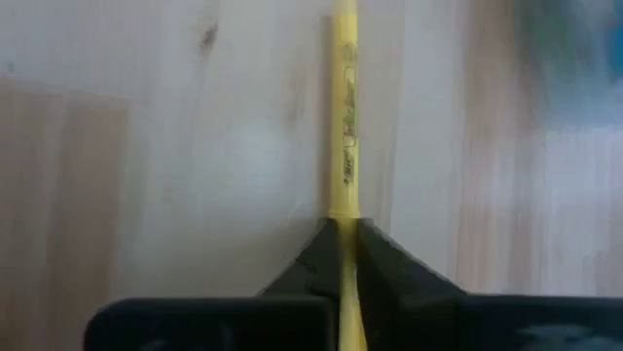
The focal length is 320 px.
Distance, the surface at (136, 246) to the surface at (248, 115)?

About 5.0 centimeters.

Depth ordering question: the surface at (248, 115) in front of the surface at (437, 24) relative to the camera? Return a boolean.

True

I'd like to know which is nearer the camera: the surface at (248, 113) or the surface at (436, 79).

The surface at (248, 113).

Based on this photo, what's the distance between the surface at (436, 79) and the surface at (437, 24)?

About 2.6 centimeters.

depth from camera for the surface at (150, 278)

About 8.7 centimeters.

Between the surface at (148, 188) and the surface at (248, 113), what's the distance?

About 3.7 centimeters.

